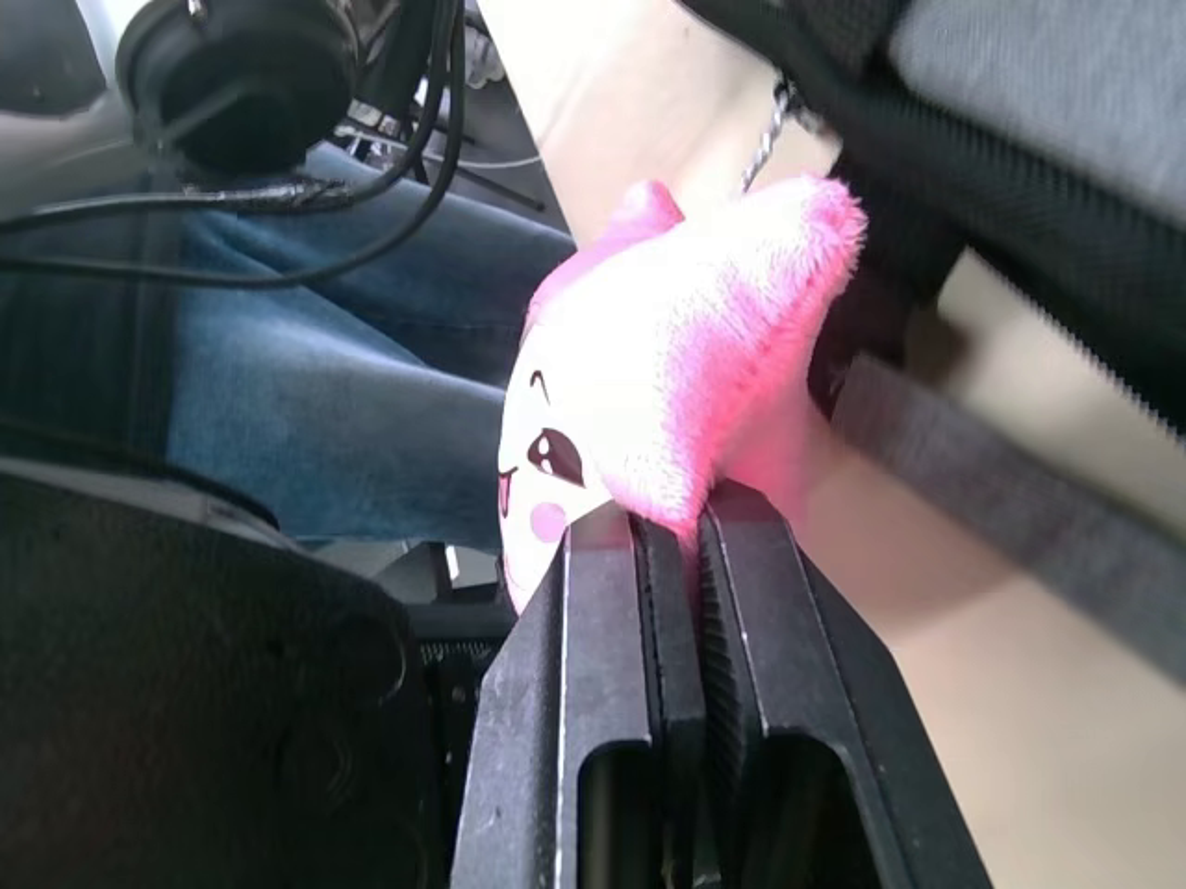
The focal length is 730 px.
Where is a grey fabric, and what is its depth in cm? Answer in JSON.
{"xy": [1114, 565], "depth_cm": 12.3}
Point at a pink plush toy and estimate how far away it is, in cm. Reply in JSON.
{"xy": [669, 338], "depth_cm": 8.5}
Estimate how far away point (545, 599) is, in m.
0.07
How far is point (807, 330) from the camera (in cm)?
8.8
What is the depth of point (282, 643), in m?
0.21
